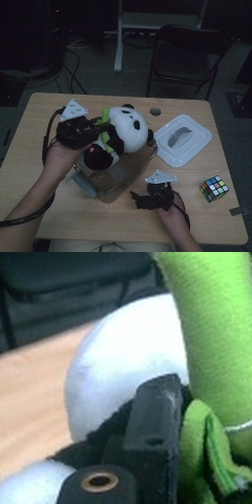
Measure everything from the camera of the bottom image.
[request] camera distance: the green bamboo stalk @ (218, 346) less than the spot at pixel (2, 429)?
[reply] Yes
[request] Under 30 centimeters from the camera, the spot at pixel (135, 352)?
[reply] Yes
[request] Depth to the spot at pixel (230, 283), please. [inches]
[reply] 3.3 inches
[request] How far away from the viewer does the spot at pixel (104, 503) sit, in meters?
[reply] 0.065 meters
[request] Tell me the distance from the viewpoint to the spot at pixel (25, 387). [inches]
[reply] 19.1 inches
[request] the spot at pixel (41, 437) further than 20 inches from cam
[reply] No
